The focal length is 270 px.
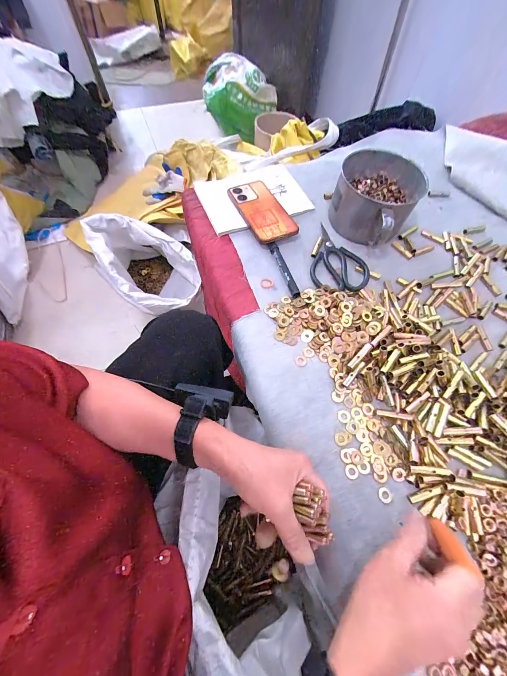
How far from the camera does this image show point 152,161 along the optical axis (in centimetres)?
105.3

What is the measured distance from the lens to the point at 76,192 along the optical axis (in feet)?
3.189

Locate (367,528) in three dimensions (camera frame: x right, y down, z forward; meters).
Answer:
(0.129, 0.216, 0.304)

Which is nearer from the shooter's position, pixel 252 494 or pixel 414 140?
pixel 252 494

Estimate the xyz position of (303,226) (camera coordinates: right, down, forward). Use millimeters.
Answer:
(92, -205, 493)

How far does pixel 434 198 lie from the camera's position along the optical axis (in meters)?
0.532

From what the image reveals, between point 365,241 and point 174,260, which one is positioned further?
point 174,260

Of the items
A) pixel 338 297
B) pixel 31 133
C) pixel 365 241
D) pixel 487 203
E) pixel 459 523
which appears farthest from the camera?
pixel 31 133

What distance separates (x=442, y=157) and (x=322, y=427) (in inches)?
25.39

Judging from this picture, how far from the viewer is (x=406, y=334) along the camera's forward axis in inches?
15.02

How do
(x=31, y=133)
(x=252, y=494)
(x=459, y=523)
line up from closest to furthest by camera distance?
(x=252, y=494)
(x=459, y=523)
(x=31, y=133)

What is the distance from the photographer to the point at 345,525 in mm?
304

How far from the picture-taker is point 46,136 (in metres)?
0.817

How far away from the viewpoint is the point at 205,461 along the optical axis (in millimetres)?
282

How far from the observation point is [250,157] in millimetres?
1023

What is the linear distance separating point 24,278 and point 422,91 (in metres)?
1.417

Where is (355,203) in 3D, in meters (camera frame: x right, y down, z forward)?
(0.167, -0.221, 0.442)

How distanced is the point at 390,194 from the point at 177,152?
74.6cm

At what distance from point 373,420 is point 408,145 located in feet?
2.012

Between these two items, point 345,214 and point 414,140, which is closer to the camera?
point 345,214

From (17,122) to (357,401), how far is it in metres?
1.142

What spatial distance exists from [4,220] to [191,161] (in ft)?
2.063

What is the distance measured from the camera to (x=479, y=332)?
41.5cm
